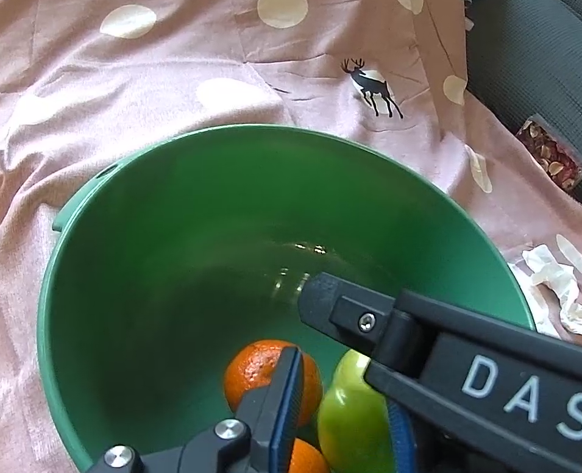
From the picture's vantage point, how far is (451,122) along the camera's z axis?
0.492 metres

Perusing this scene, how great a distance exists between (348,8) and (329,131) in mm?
221

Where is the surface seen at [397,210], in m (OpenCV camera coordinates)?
(0.060, -0.015, 0.207)

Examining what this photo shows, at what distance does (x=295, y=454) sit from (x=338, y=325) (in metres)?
0.062

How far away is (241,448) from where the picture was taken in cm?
7.4

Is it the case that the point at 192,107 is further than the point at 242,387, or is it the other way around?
the point at 192,107

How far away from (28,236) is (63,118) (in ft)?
0.433

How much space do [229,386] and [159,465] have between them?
0.259 feet

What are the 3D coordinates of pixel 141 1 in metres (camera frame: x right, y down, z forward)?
(-0.197, -0.291, 0.372)

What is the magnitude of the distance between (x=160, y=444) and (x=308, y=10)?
0.496 meters

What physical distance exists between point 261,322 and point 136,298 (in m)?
0.069

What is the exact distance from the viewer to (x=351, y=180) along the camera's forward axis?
0.682 feet

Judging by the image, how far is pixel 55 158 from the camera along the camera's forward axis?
20.4 centimetres

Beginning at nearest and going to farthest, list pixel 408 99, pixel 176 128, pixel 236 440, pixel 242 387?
pixel 236 440, pixel 242 387, pixel 176 128, pixel 408 99

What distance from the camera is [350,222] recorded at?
21.9cm

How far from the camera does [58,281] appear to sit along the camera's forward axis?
10.9 centimetres

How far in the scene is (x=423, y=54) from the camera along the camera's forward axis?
1.586ft

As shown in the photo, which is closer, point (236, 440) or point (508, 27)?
point (236, 440)

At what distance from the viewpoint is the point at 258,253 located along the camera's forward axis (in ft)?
0.710

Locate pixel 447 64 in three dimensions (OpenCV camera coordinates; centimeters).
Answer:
(23.9, -28.2, 51.9)

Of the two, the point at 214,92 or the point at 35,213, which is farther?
the point at 214,92

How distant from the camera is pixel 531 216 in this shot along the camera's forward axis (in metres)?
0.427

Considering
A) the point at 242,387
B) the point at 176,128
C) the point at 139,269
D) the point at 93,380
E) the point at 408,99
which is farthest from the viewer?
the point at 408,99
